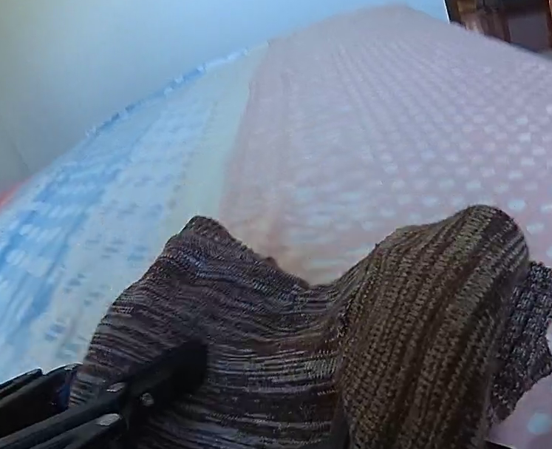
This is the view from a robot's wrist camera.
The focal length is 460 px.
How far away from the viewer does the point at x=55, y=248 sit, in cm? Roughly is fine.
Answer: Roughly 60 centimeters.
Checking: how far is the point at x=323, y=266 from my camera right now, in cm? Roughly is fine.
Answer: Roughly 28 centimeters.
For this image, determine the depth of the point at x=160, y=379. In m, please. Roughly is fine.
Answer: Roughly 0.14 meters.
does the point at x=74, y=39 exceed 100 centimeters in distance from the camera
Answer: Yep.
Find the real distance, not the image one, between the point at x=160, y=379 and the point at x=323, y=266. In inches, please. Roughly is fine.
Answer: Roughly 6 inches.
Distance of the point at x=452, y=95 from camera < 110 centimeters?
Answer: Yep.
